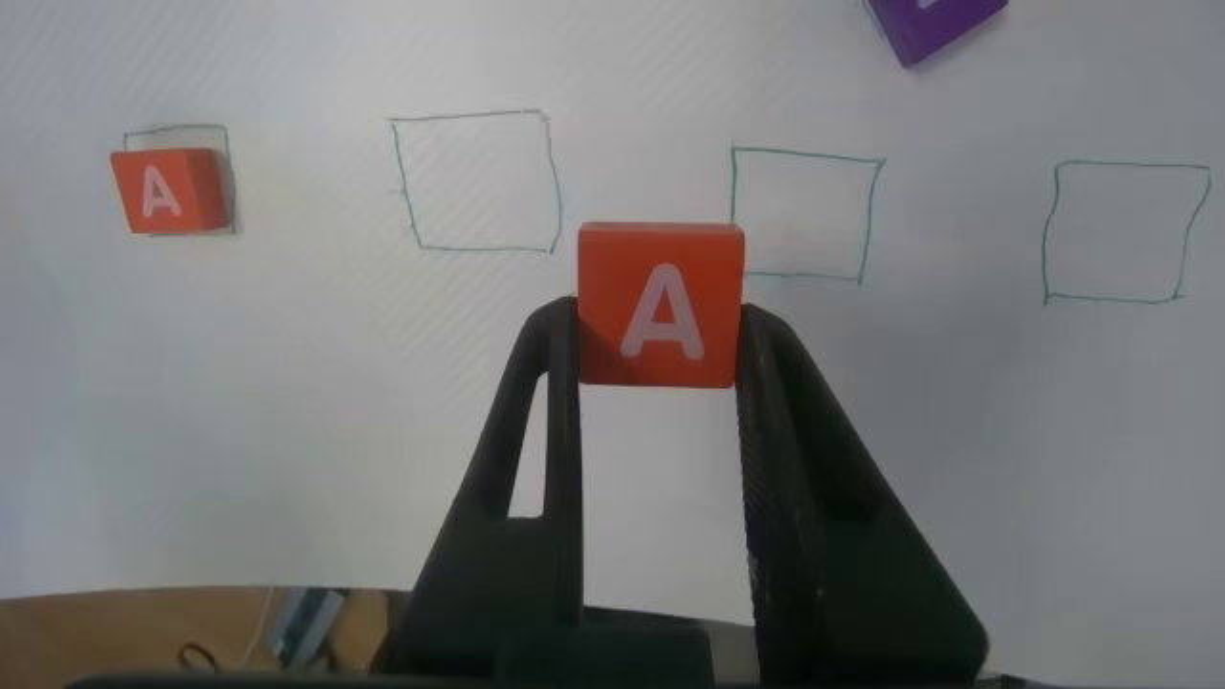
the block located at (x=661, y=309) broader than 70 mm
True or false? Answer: false
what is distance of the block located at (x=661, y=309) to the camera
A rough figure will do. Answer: approximately 12 cm
